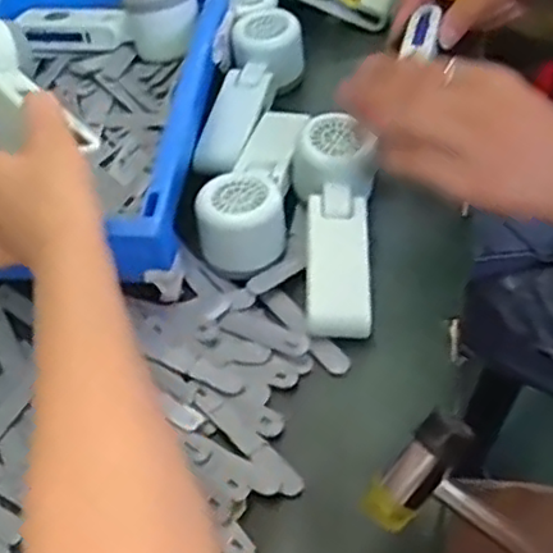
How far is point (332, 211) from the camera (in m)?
0.510
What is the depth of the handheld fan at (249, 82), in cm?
64.4
